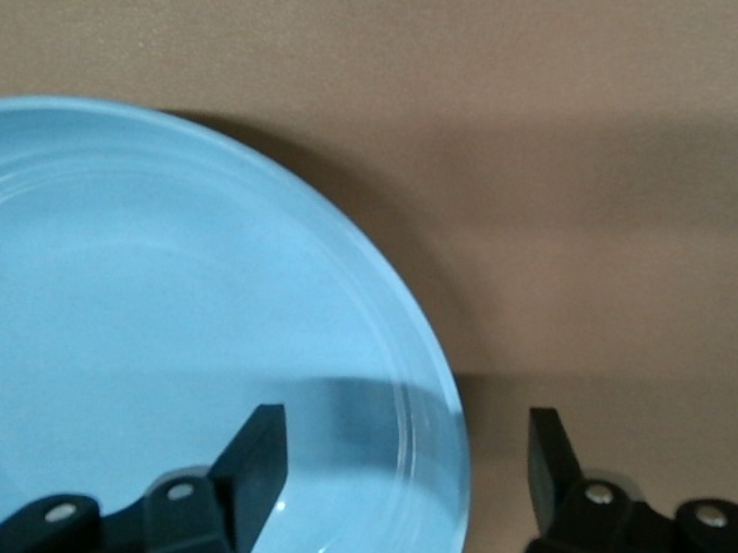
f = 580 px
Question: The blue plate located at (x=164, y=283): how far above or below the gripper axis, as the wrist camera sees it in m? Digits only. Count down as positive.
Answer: -0.042

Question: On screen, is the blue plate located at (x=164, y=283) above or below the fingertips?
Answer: above

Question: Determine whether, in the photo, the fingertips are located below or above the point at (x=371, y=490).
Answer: above

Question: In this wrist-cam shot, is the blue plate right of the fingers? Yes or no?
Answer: no

